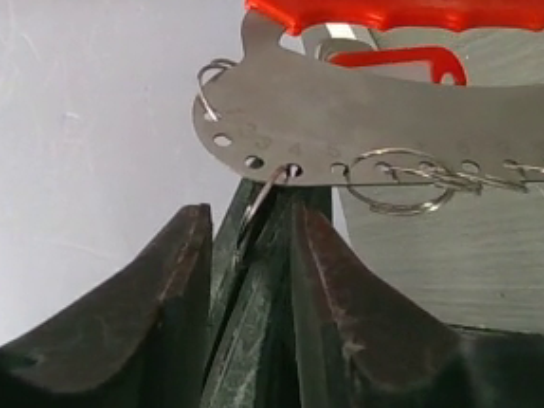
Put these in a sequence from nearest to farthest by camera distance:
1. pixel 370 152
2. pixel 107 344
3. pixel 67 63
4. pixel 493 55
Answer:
pixel 107 344 < pixel 370 152 < pixel 493 55 < pixel 67 63

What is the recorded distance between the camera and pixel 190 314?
12.3 centimetres

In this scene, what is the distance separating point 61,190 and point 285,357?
633 millimetres

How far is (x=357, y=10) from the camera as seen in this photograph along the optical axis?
0.203 meters

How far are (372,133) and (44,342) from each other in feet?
0.342

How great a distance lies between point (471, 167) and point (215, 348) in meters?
0.070

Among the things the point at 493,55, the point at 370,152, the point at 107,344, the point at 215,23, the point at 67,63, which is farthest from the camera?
the point at 215,23

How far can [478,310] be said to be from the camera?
63.0cm

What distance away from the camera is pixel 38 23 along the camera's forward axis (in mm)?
775

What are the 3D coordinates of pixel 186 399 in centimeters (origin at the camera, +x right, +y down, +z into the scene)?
(-1.3, 3.0, 11.9)

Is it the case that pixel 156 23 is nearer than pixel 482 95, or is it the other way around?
pixel 482 95

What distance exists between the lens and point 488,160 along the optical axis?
0.169 metres

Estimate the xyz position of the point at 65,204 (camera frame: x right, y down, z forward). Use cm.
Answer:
(-21.5, -0.1, 77.6)

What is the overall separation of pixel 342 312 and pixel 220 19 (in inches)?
31.10

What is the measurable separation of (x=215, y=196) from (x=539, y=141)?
673 mm

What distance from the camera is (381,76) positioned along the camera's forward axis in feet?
0.586

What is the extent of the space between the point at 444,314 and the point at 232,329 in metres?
0.545

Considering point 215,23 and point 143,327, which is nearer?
point 143,327

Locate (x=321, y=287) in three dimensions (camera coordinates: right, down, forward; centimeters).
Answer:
(0.7, 1.1, 10.3)

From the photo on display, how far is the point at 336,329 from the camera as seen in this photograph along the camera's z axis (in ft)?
0.289

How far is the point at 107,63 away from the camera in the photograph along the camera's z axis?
31.45 inches

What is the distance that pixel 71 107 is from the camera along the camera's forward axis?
0.782 meters

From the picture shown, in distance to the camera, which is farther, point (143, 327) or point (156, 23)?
point (156, 23)
